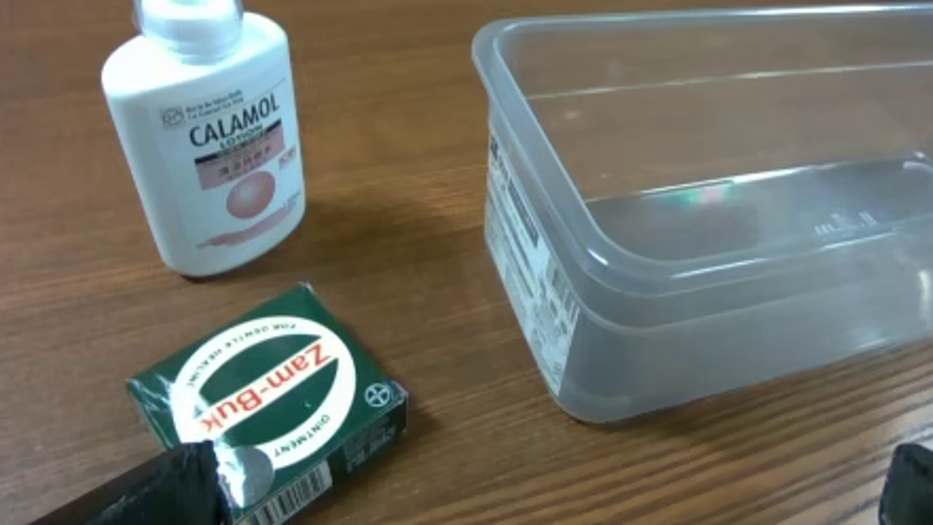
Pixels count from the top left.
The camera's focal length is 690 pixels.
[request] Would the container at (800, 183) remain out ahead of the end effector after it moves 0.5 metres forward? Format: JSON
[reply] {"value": false}
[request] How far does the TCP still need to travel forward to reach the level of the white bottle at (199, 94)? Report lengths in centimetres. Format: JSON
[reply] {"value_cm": 14.4}
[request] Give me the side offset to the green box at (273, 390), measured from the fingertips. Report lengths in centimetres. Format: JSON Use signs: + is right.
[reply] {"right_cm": -8.9}
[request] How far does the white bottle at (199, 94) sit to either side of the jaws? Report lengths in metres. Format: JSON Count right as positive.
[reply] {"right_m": -0.113}
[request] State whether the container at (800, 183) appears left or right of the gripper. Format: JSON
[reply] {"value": "right"}
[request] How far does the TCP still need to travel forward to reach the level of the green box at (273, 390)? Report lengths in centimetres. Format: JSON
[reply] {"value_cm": 10.1}
